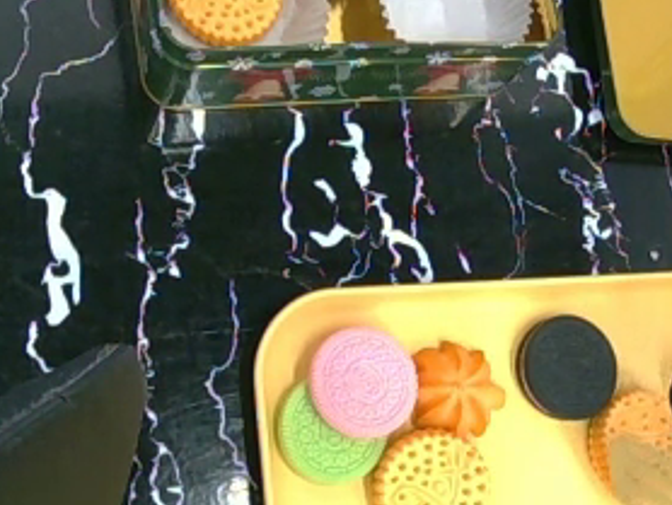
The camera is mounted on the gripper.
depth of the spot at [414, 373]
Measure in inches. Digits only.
14.9
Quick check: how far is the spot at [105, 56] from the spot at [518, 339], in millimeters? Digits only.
210
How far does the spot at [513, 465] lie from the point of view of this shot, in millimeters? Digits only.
396
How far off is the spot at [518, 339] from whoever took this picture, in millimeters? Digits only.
410
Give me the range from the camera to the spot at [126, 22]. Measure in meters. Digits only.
0.398
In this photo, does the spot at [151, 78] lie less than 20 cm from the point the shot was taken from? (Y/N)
N.
